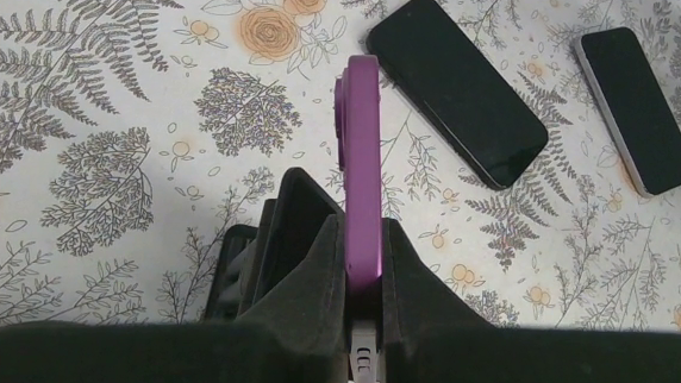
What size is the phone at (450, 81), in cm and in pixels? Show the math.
Real span ≈ 14.8 cm
Edge pixels: (391, 14), (526, 168)
Span in the image = √((526 − 391)² + (168 − 14)²) = 205 px
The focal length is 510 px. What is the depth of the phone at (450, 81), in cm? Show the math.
Depth = focal length × real span ÷ span in the image = 510 × 14.8 ÷ 205 = 36.8 cm
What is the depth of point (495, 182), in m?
0.36
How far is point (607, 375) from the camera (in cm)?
3.2
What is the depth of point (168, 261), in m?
0.27
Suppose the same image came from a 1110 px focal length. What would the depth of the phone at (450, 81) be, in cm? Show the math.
Depth = focal length × real span ÷ span in the image = 1110 × 14.8 ÷ 205 = 80.1 cm
